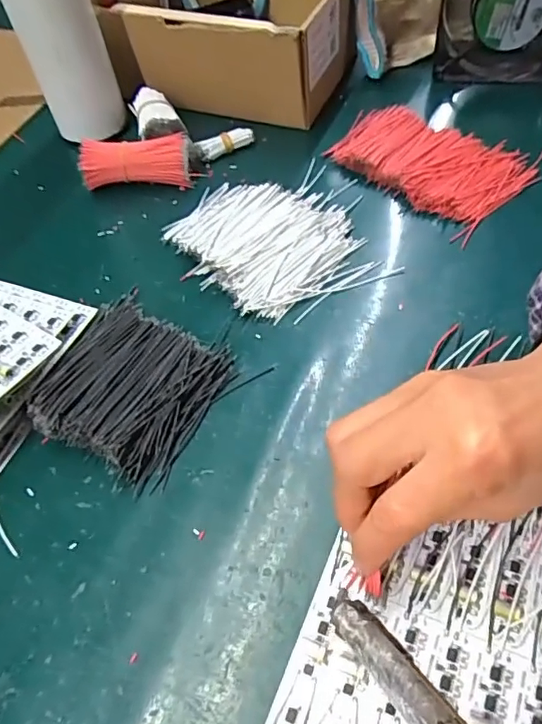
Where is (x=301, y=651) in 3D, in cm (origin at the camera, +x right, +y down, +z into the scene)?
(1.3, 12.4, 22.5)

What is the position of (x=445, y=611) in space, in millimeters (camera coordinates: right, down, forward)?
(77, 110, 228)

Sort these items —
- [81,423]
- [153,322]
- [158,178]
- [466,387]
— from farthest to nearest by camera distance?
1. [158,178]
2. [153,322]
3. [81,423]
4. [466,387]

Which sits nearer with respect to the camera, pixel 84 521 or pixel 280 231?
pixel 84 521

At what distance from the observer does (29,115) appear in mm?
538

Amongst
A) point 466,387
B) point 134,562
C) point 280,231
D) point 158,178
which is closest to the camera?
point 466,387

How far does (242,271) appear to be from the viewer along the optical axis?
359 millimetres

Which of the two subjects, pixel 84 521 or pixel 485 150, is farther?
pixel 485 150

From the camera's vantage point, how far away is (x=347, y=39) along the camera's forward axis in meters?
0.510

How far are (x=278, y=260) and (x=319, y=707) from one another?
260 millimetres

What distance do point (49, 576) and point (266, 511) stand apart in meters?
0.109

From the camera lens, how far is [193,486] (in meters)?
0.283

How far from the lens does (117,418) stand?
0.970 feet

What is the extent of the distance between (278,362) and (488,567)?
0.161 meters

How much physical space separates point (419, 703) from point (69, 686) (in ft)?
0.507

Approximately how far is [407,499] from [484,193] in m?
0.286

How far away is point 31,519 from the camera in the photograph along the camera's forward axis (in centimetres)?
28.0

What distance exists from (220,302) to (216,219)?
75 mm

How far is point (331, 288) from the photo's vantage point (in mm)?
356

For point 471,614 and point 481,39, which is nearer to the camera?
point 471,614

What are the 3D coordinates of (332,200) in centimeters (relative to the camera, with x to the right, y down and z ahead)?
(4.8, -12.7, 41.4)

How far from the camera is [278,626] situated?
0.237 metres

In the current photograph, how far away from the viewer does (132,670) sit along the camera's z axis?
0.230 meters
